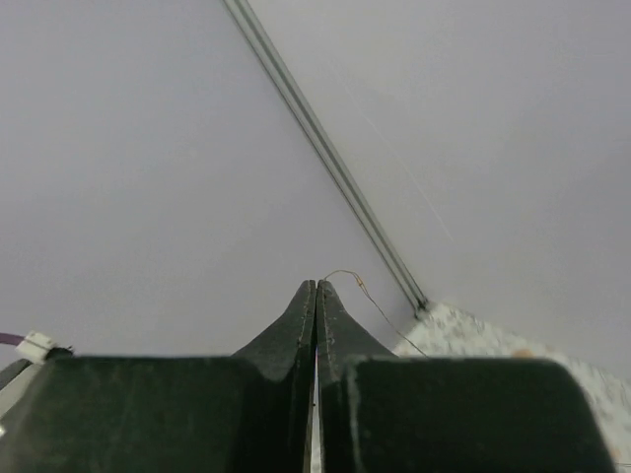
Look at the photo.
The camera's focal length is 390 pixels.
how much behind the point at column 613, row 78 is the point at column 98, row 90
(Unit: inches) 11.6 in
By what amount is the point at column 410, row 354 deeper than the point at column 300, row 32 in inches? 9.1 in
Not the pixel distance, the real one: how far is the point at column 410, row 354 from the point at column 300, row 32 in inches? 25.9 in
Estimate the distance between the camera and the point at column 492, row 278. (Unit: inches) 25.9 in
